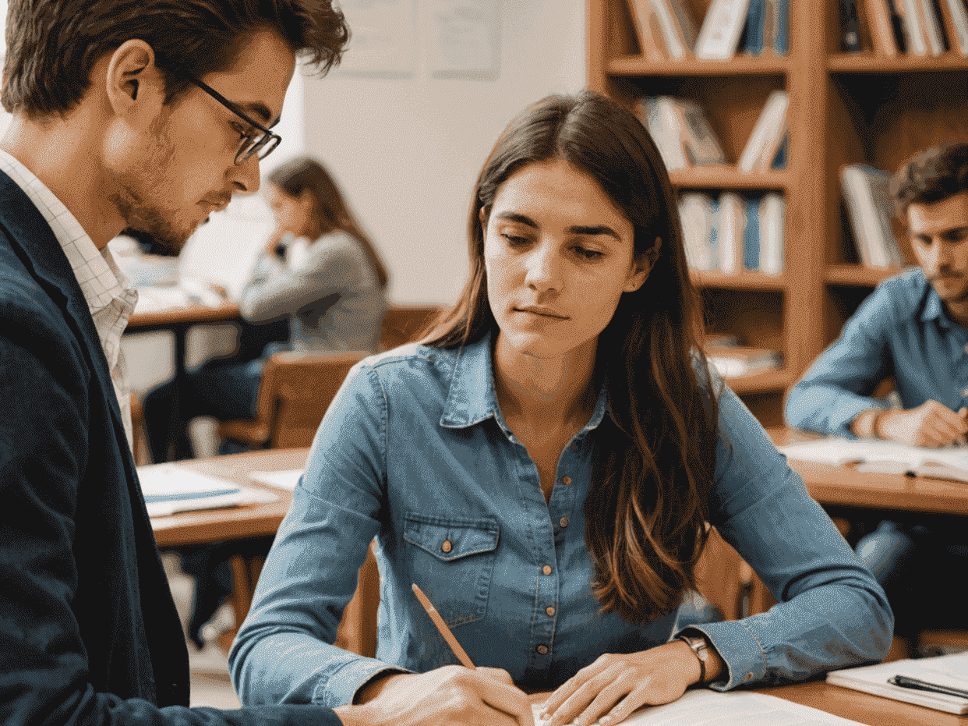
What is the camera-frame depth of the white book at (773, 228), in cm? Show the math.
Edges: (771, 192), (771, 274)
True span parallel to the image plane ≈ 27.0 cm
Span in pixels = 274 - 192 = 82 px
Focal length ≈ 1430 px
Depth = focal length × true span / span in pixels = 1430 × 27.0 / 82 = 470.9 cm
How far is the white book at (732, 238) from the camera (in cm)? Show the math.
Edges: (730, 192), (730, 274)
True span parallel to the image plane ≈ 27.6 cm
Span in pixels = 274 - 192 = 82 px
Depth = focal length × true span / span in pixels = 1430 × 27.6 / 82 = 481.3 cm
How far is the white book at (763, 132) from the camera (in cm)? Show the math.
Edges: (773, 91), (772, 168)
True span parallel to the image plane ≈ 25.4 cm
Span in pixels = √((773 - 772)² + (168 - 91)²) = 77 px
Depth = focal length × true span / span in pixels = 1430 × 25.4 / 77 = 471.7 cm
